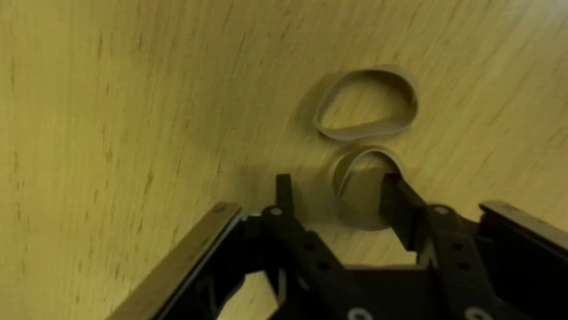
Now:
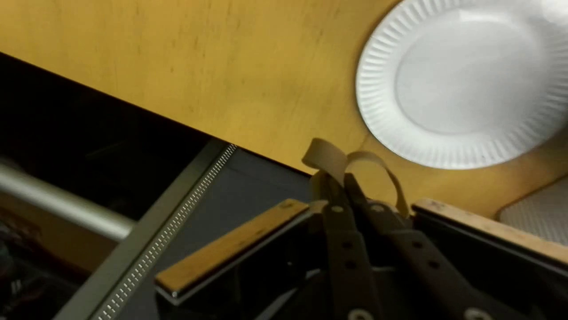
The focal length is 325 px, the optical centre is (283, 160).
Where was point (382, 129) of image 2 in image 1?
out of view
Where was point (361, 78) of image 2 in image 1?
out of view
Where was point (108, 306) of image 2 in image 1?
out of view
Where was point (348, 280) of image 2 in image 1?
on the gripper
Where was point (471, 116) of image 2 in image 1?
out of view
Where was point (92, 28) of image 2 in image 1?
out of view
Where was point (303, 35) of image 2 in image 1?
hidden
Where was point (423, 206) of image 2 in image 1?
on the gripper
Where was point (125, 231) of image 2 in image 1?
out of view
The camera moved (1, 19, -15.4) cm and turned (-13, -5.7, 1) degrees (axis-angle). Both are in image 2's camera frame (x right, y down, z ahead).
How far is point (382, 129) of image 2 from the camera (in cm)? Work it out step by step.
In image 1: out of view, so can't triangulate
Depth by eye ≈ 42.1 cm
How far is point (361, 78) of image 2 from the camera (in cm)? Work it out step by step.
In image 1: out of view, so can't triangulate
Depth by eye ≈ 39.1 cm
